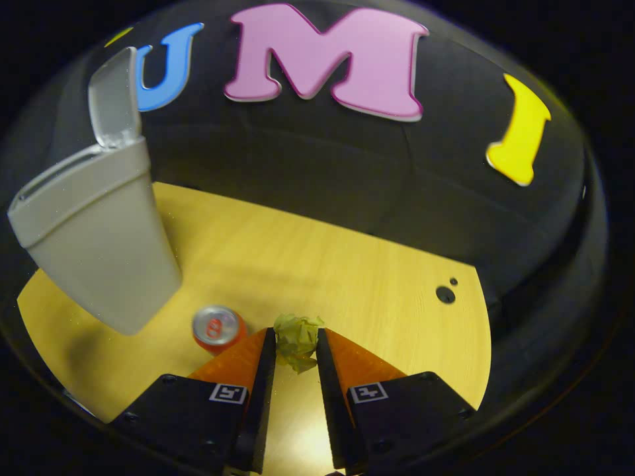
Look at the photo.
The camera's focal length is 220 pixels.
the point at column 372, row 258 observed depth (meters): 0.48
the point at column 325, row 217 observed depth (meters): 0.54
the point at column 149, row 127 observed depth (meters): 0.36
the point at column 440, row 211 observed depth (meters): 0.42
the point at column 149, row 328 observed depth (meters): 0.24
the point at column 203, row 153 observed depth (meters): 0.46
